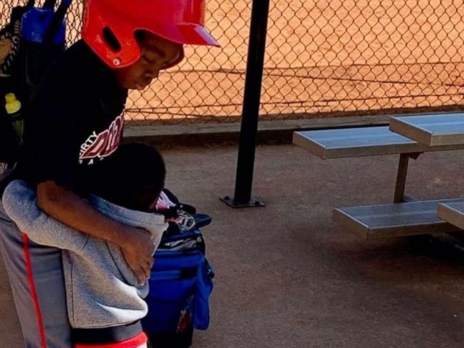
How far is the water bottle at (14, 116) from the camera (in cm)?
332.4
